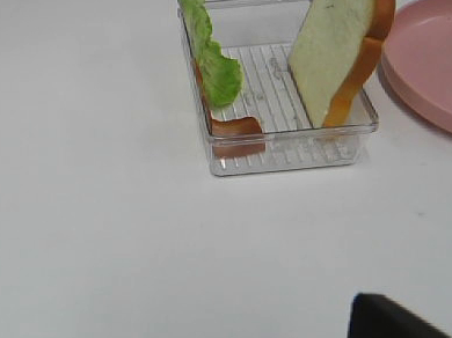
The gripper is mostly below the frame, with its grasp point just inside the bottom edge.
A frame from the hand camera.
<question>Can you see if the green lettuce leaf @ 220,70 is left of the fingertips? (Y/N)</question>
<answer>N.</answer>
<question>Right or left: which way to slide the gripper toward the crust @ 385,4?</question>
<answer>Right.</answer>
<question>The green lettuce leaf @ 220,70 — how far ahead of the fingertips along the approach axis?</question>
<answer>38.8 centimetres.</answer>
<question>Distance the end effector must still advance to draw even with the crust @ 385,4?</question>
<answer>32.5 centimetres.</answer>
